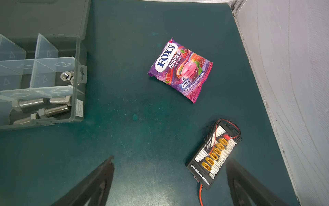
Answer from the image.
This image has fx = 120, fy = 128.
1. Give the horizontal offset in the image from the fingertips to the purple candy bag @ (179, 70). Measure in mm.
right: 30mm
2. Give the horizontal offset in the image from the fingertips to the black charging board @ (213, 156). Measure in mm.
right: 106mm
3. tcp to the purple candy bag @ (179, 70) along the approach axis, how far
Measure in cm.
about 25.0cm
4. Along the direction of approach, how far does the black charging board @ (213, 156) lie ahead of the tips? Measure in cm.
about 12.5cm
